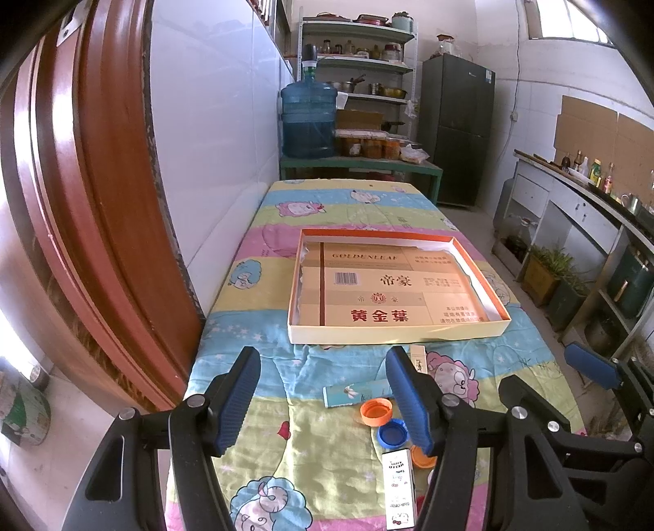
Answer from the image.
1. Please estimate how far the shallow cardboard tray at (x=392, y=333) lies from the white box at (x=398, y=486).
166 millimetres
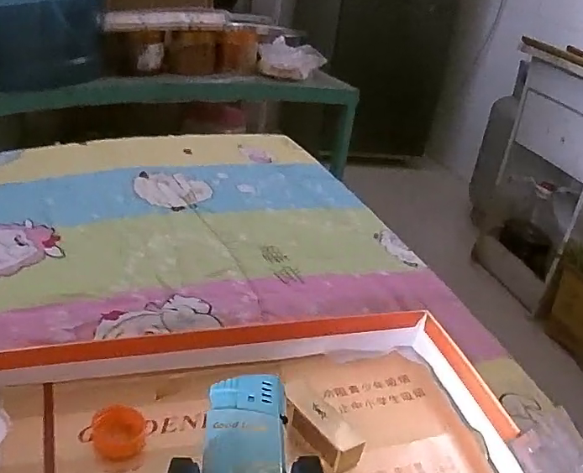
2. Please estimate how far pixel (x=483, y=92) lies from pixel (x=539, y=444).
2272 millimetres
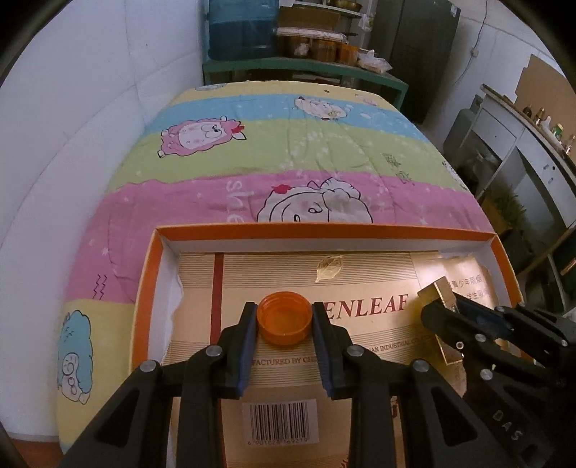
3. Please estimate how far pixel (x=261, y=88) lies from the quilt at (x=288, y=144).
246 millimetres
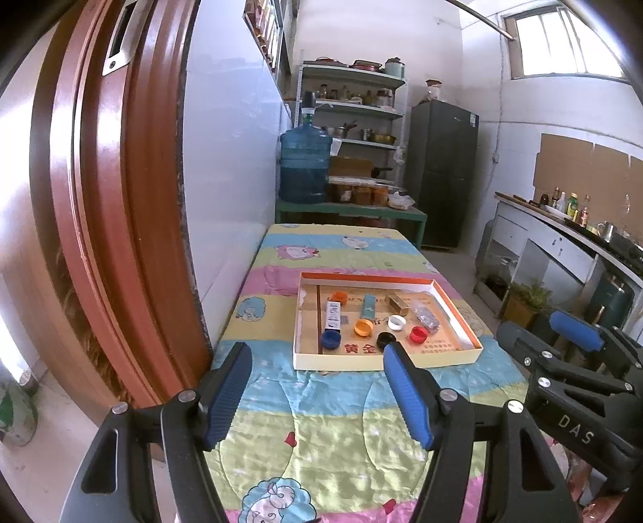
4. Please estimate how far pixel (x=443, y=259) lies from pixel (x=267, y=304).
2105 millimetres
